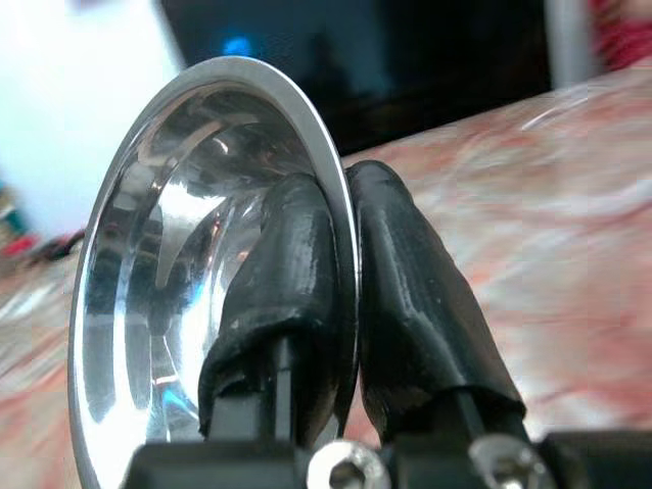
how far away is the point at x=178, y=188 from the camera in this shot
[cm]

16.1 cm

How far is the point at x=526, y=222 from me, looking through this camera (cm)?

40.6 cm

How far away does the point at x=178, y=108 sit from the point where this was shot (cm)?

13.7 cm

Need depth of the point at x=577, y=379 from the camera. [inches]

9.1 in

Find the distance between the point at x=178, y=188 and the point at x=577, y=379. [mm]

232 mm

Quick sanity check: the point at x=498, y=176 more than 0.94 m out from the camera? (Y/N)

N

